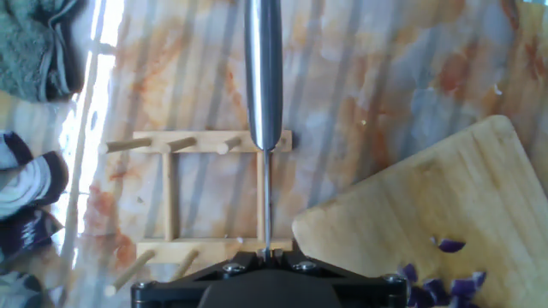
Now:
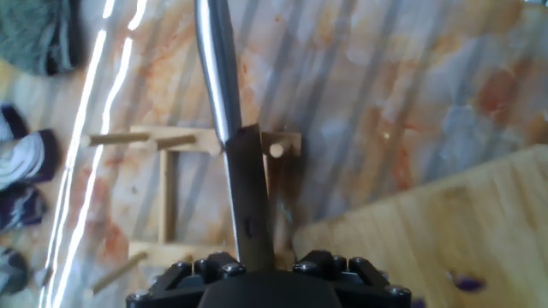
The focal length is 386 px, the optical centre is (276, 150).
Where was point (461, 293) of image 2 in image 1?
[445, 254]
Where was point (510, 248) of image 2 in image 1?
[481, 207]
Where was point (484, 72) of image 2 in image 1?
[440, 57]
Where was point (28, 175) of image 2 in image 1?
[37, 198]
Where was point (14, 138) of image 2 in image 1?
[19, 164]
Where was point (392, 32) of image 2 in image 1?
[358, 31]
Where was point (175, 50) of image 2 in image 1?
[164, 66]
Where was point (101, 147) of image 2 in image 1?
[104, 164]
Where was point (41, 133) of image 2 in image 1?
[45, 156]
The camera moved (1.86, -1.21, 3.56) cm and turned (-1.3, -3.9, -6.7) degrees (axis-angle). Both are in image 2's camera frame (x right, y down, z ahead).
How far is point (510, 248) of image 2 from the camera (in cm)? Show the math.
In image 1: (481, 207)
Lens distortion: small
Corrected for the turn = (481, 207) rotated by (1.3, 3.9, 6.7) degrees = (507, 226)
Parallax in y = 226 - 248 = -22 px
Pixels from centre = 226 - 150 = 76 px
Depth = (focal length * move down - pixels from centre * move ahead) / parallax = (386 * (-1.21) - 76 * 3.56) / (-22) = (-467.06 - 270.56) / (-22) = -737.62 / (-22) = 33.5 cm
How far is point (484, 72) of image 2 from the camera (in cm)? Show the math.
In image 1: (440, 57)
Lens distortion: small
Corrected for the turn = (440, 57) rotated by (1.3, 3.9, 6.7) degrees = (484, 67)
Parallax in y = 67 - 72 = -5 px, too small to triangulate
Estimated depth: about 33.5 cm
